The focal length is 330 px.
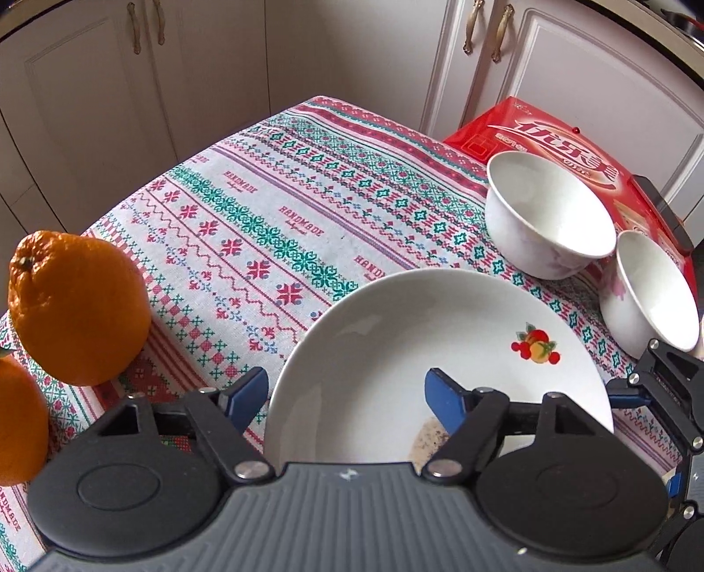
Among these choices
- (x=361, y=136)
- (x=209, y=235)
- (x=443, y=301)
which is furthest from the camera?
(x=361, y=136)

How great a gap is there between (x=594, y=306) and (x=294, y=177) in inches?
10.52

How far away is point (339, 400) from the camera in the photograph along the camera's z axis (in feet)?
0.503

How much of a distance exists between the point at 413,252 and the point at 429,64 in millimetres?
617

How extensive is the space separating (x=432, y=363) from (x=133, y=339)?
0.162 meters

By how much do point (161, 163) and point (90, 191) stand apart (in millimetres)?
223

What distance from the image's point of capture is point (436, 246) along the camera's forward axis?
0.737 ft

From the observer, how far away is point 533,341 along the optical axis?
0.551ft

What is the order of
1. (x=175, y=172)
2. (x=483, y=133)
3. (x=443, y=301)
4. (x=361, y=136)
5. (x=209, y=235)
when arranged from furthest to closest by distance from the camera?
1. (x=483, y=133)
2. (x=361, y=136)
3. (x=175, y=172)
4. (x=209, y=235)
5. (x=443, y=301)

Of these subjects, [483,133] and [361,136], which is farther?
[483,133]

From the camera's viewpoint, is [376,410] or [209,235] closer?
[376,410]

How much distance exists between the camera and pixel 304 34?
68.2 centimetres

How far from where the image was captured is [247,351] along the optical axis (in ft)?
0.565

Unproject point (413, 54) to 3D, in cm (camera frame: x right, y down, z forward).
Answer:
(14.7, -54.1, 58.1)

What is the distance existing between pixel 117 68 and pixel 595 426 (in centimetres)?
88.4

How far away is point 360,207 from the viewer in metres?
0.238

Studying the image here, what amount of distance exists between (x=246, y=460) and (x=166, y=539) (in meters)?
0.028

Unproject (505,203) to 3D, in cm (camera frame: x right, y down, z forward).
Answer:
(9.6, -5.6, 17.9)

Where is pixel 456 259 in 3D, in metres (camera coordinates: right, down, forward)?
(0.074, -0.025, 0.218)

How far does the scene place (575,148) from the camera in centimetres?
38.0

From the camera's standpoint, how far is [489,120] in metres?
0.375

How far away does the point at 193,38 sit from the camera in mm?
561

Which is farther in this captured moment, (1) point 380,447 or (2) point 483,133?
(2) point 483,133
